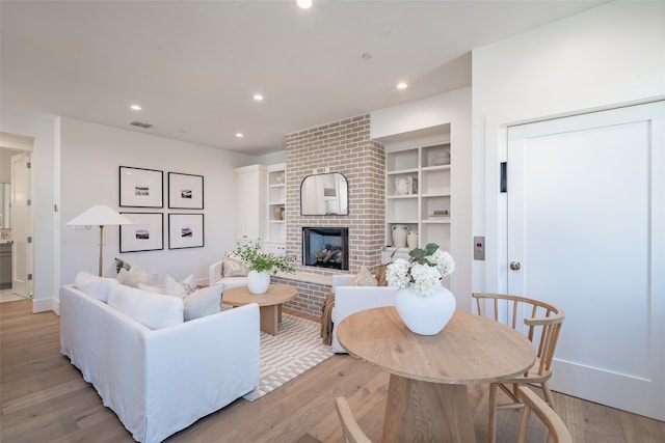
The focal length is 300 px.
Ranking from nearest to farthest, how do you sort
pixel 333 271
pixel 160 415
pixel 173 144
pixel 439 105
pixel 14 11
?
pixel 160 415 < pixel 14 11 < pixel 439 105 < pixel 333 271 < pixel 173 144

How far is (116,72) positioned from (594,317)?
4379 millimetres

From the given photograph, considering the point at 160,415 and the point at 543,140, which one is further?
the point at 543,140

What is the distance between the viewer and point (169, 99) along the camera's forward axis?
11.1ft

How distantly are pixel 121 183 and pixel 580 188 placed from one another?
542cm

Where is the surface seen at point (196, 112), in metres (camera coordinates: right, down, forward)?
(-1.72, -1.39, 3.80)

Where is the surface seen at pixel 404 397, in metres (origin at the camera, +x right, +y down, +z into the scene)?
(0.33, 0.80, 1.36)

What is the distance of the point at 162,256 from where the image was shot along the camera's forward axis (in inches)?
193

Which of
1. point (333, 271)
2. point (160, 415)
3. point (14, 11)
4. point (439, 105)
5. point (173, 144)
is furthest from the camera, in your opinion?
point (173, 144)

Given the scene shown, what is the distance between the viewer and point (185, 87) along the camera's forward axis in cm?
310

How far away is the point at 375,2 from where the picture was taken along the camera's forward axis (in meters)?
1.91

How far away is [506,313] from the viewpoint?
2328mm

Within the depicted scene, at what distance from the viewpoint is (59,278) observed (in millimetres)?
3945

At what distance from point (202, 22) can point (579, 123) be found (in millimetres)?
2730

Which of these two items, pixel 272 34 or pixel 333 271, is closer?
pixel 272 34

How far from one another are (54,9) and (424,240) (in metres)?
3.97

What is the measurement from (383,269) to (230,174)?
395cm

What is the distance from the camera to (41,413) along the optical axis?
1.98 meters

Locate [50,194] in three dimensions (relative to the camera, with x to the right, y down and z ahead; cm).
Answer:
(-390, -37, 414)

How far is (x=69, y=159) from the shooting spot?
3984 mm

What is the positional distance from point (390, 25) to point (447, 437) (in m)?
2.48

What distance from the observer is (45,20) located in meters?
2.06
